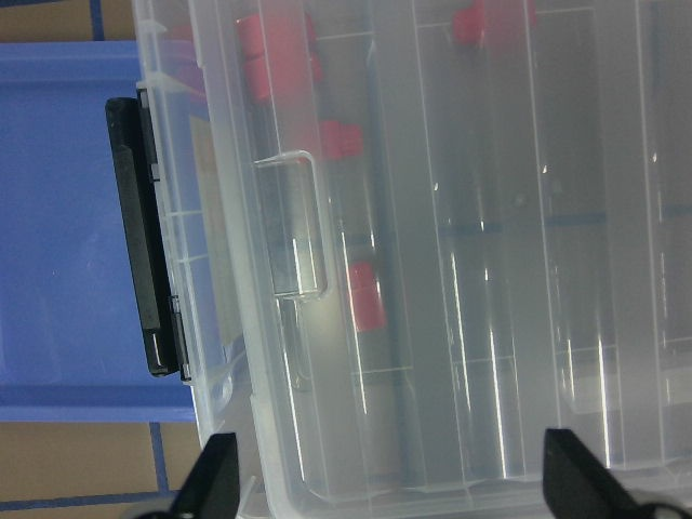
So how far away from us is the spot at <18, 413> in this picture? Answer in a sentence.
That's 466 millimetres.
Looking at this photo, what's the depth of the spot at <293, 50>? Tell me briefly.
277 millimetres or so.
distance camera the spot at <559, 463>
Tell me briefly.
Somewhere near 134 millimetres.
